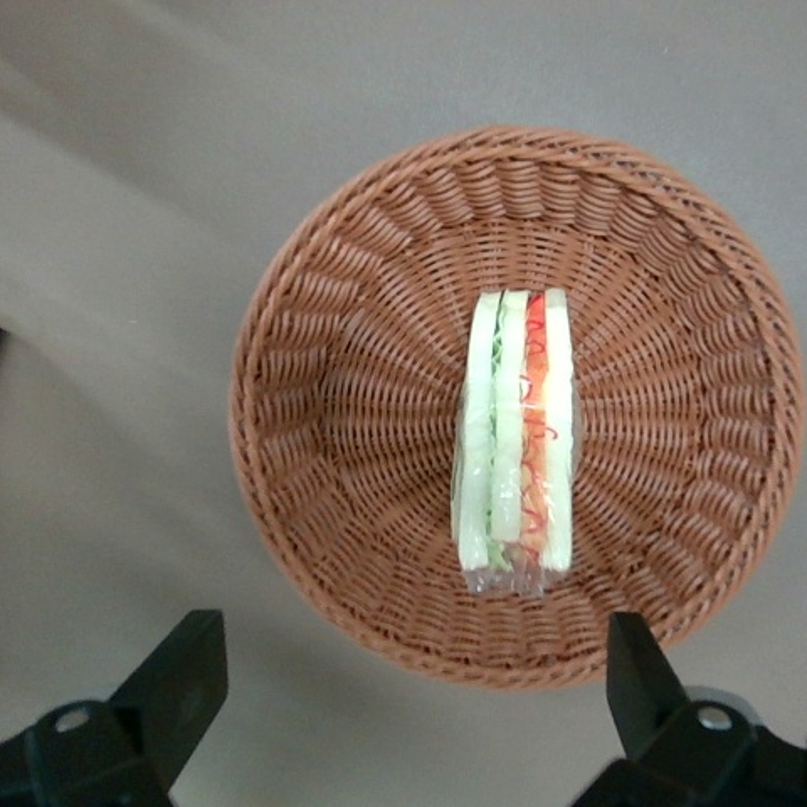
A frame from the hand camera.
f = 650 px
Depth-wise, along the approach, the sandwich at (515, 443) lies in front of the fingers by 13.2cm.
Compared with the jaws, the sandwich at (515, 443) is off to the right.
